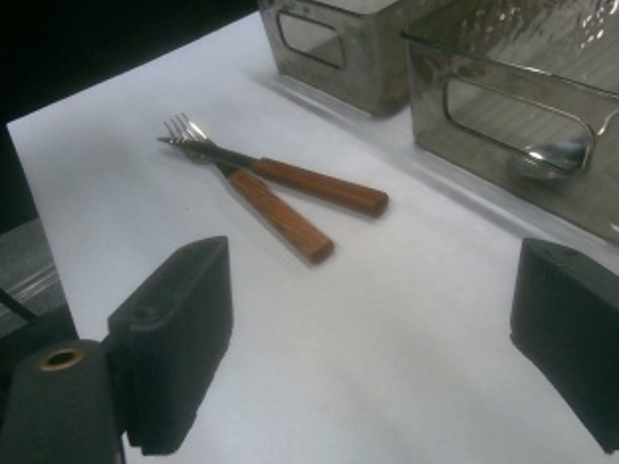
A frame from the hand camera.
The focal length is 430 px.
Operator: Please tell me whether point (x=106, y=187) or point (x=362, y=439) is farther from the camera.
Robot: point (x=106, y=187)
Operator: How far is point (x=141, y=163) located from point (x=235, y=183)?
Robot: approx. 11.0 centimeters
Operator: what is distance between point (x=22, y=123) and point (x=362, y=439)
Robot: approx. 46.4 centimeters
Operator: How far away from the viewer does point (x=22, y=123) sit?
Robot: approx. 45.4 centimeters
Operator: Estimate how far from the lens point (x=76, y=165) is.
Robot: approx. 37.4 centimeters
Operator: Judge whether point (x=122, y=30) lies more than 200 centimeters away from the camera.
Robot: no
Operator: How far is point (x=141, y=163) from me, looking through this camera?
Robot: approx. 35.2 centimeters
